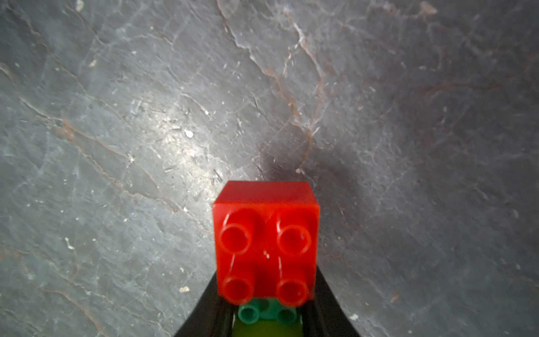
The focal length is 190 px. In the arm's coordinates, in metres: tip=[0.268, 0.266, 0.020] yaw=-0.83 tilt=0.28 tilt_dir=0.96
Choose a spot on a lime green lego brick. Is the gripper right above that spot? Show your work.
Lime green lego brick: pixel (272, 325)
Where the gripper would land: (266, 271)
Offset right in the image ~ 0.004 m
Offset up in the image ~ 0.000 m
Image right, in the arm's axes = (cos(yaw), sin(yaw)) = (cos(-0.83), sin(-0.83)) = (0.675, -0.738)
Image up, in the arm's axes = (-sin(yaw), cos(yaw)) = (0.738, 0.675)
Move = offset right * image right + offset up * image up = 0.004 * (0.675, -0.738) + 0.000 * (0.738, 0.675) = (0.003, -0.003) m
New position = tip + move = (0.268, 0.266) + (0.003, -0.003) = (0.271, 0.263) m
Distance to move = sqrt(0.003**2 + (-0.003)**2) = 0.004 m
Lined up (within 0.02 m)? 0.004 < 0.02, so yes
